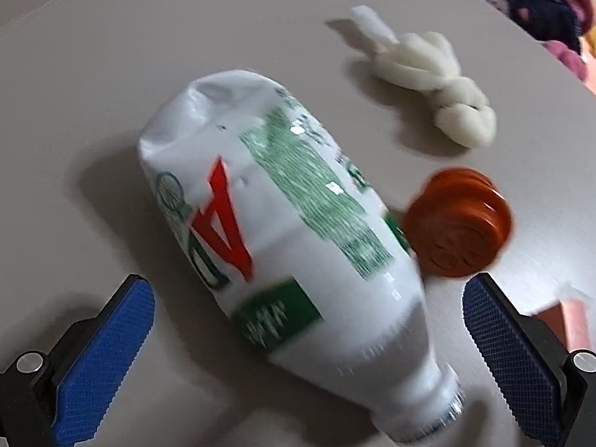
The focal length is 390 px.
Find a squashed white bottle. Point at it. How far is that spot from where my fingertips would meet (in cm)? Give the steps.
Where the fingertips would meet: at (309, 282), depth ≈ 13.1 cm
Squashed white bottle: at (296, 247), depth ≈ 10.8 cm
Ahead = object depth − fingertip depth = 10.8 − 13.1 = -2.3 cm
Right of the fingertips ≈ -0.4 cm
Down from the fingertips ≈ -1.6 cm
Total distance = √(ahead² + right² + down²) = √((-2.3)² + (-0.4)² + (-1.6)²) = 2.8 cm
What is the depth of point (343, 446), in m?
0.11
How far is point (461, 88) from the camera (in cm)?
19.0
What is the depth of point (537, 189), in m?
0.20
